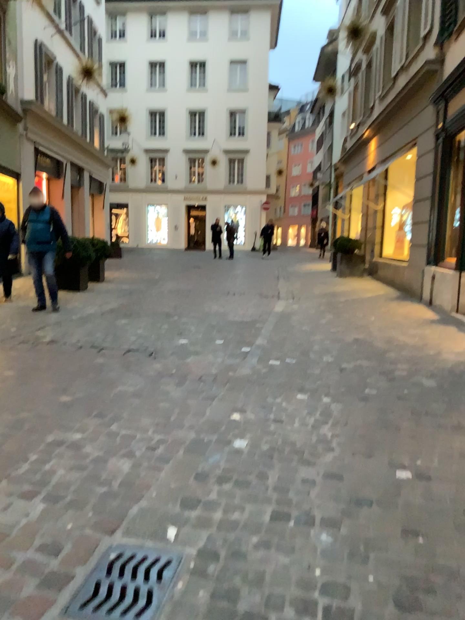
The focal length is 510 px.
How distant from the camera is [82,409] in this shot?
362 centimetres

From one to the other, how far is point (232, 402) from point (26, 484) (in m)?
1.66

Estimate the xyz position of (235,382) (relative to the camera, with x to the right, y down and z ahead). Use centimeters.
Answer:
(3, 67, 433)

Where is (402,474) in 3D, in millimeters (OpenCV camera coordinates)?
(911, 917, 2742)

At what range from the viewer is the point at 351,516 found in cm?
234

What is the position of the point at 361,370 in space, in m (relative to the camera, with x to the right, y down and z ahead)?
(1.20, 0.62, 4.76)

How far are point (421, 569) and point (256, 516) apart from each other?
2.36 ft

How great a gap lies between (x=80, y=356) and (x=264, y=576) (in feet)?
11.4

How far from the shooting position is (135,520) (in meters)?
2.26

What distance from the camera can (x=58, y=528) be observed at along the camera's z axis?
7.19 feet

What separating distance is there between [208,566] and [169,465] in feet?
2.88

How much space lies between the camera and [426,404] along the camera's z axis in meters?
3.92

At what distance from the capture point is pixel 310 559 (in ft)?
6.65

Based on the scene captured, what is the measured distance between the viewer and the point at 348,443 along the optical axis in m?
3.17

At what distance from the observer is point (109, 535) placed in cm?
214

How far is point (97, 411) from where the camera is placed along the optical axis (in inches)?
141
